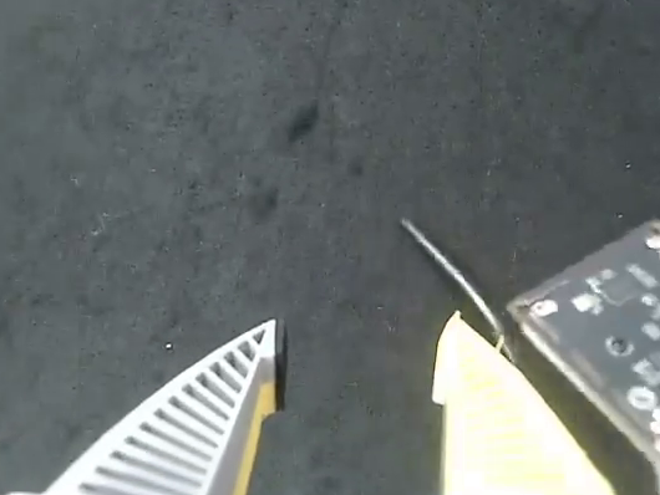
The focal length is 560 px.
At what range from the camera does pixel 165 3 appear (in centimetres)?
28.0

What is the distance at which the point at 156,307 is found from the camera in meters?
0.236

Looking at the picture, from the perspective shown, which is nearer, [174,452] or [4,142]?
[174,452]

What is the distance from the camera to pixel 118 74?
27.0 centimetres

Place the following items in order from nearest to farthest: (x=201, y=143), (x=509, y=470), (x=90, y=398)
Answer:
(x=509, y=470) → (x=90, y=398) → (x=201, y=143)

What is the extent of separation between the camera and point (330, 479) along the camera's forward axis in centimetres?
21.4

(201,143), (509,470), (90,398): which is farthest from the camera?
(201,143)

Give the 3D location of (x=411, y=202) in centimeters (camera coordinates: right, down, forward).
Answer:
(3.5, -2.0, 24.5)

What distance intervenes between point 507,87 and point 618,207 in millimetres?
70

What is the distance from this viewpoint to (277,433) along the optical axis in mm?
220

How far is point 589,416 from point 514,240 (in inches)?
2.84

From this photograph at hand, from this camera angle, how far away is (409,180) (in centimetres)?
24.7

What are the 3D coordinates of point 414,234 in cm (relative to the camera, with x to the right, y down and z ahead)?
(3.5, -0.6, 24.0)

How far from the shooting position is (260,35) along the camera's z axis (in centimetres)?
27.2

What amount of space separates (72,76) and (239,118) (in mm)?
86

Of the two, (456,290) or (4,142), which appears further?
(4,142)

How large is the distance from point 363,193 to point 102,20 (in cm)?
15.9

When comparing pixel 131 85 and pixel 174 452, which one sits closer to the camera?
pixel 174 452

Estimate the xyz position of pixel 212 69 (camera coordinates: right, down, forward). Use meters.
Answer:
(-0.056, -0.085, 0.268)

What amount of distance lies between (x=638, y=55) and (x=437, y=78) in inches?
3.55

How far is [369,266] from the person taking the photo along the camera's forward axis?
9.34 inches

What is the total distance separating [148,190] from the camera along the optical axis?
252mm

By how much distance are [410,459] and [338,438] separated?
28 millimetres
